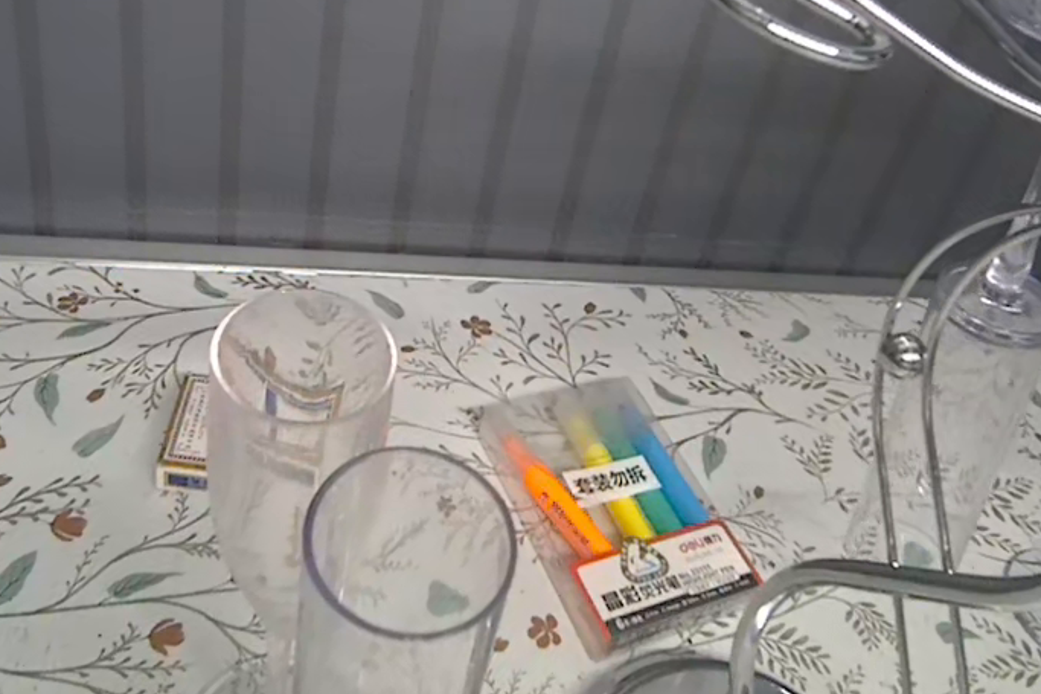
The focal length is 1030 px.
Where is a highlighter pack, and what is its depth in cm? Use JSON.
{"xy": [642, 557], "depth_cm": 50.4}
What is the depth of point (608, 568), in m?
0.50
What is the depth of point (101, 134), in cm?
62.6
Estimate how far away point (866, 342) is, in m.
0.68
